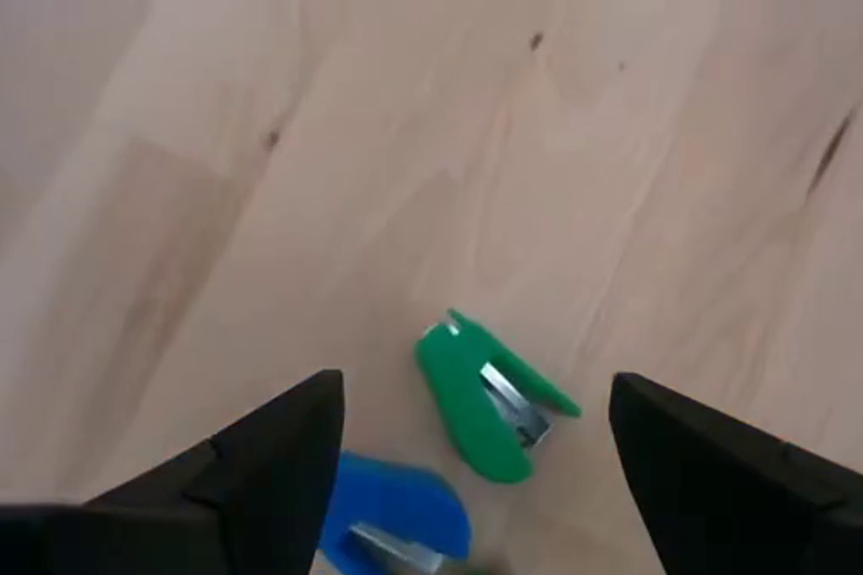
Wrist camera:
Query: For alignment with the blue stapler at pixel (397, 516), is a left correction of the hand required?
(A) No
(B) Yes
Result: B
